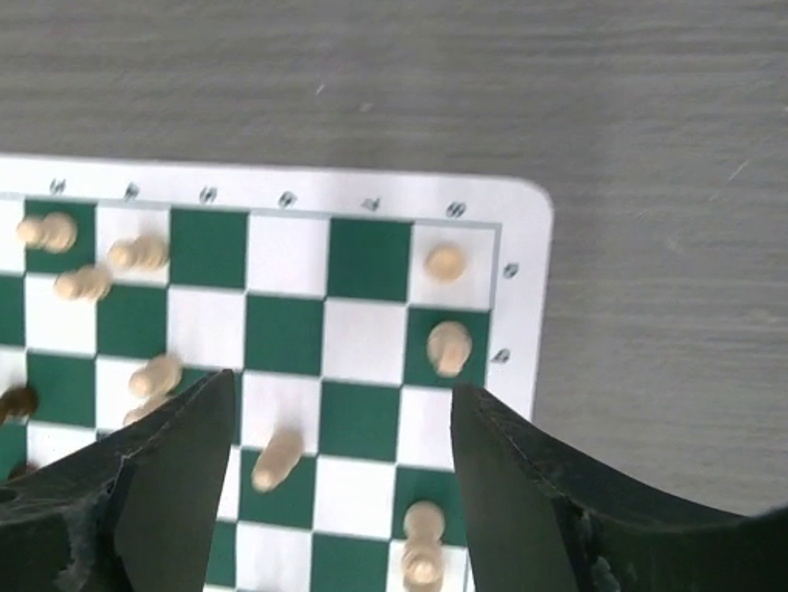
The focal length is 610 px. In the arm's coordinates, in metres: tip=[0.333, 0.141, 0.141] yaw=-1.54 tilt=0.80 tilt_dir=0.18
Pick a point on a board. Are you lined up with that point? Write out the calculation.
Board: at (294, 284)
Spot straight below the gripper: (386, 338)
Offset right in the image: about -0.042 m
Offset up in the image: about 0.023 m
Image right, in the arm's axes = (cos(yaw), sin(yaw)) = (cos(-1.54), sin(-1.54)) = (0.031, -1.000)
Image up, in the arm's axes = (-sin(yaw), cos(yaw)) = (1.000, 0.031)
Move = offset right * image right + offset up * image up = -0.042 * (0.031, -1.000) + 0.023 * (1.000, 0.031) = (0.022, 0.043) m
New position = tip + move = (0.333, 0.141) + (0.022, 0.043) = (0.355, 0.184) m
Length of the move = sqrt(0.022^2 + 0.043^2) = 0.048 m
Lined up (within 0.02 m)? 0.048 >= 0.02, so no
